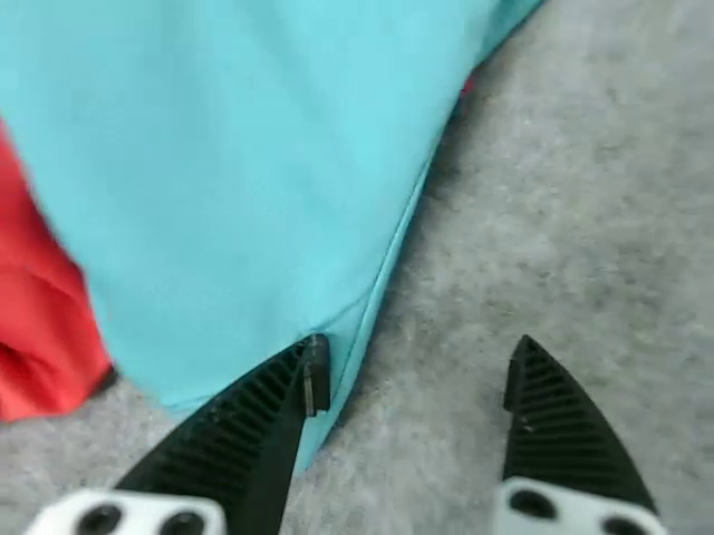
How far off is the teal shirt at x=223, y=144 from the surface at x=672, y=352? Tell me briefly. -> ~0.143 m
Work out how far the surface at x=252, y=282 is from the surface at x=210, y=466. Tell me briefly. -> About 0.068 m.
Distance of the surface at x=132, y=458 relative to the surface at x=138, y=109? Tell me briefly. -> Approximately 0.105 m.
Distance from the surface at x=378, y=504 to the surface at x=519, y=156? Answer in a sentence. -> They're about 0.113 m apart.
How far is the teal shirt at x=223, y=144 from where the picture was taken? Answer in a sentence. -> I'd say 0.140 m.
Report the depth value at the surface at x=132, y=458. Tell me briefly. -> Roughly 0.158 m from the viewpoint.
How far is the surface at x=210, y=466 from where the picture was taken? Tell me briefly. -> 0.085 m.
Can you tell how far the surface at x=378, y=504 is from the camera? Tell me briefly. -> Approximately 0.157 m.
